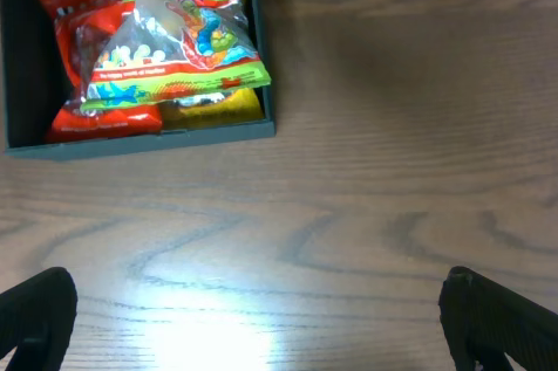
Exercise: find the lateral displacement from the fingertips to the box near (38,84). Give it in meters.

0.186 to the left

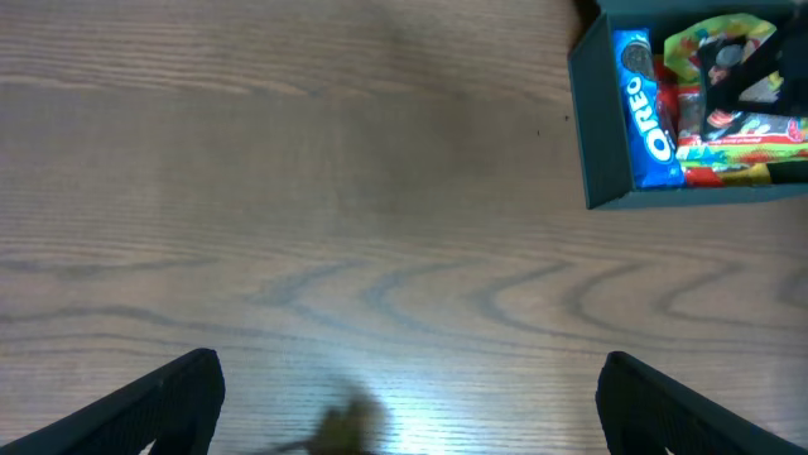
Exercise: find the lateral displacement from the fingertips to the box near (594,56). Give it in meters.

0.194 to the right

